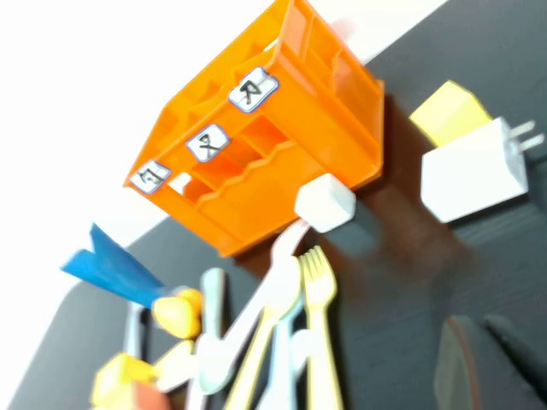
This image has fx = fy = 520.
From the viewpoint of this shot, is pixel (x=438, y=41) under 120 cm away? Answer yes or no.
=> yes
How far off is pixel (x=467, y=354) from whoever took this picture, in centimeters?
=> roughly 9.6 cm
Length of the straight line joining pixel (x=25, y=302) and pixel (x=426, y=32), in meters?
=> roughly 0.763 m
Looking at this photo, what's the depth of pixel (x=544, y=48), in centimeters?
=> roughly 38.4 cm
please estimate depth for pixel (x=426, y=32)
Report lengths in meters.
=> roughly 0.526 m
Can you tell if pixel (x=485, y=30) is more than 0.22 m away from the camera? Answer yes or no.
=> yes
